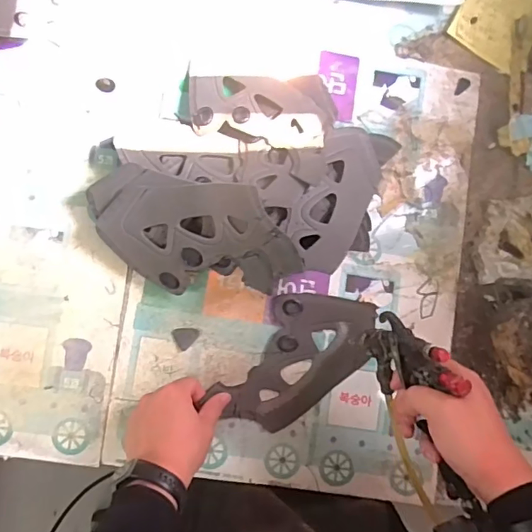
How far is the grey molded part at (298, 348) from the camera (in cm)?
56.4
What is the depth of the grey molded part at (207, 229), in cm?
51.2
